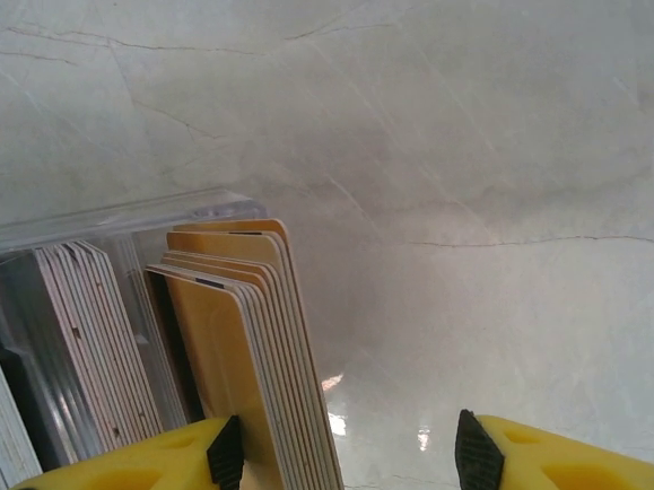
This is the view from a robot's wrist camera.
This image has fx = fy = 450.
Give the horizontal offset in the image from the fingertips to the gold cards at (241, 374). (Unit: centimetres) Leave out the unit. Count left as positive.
+2.1

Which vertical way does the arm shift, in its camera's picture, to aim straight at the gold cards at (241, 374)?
up

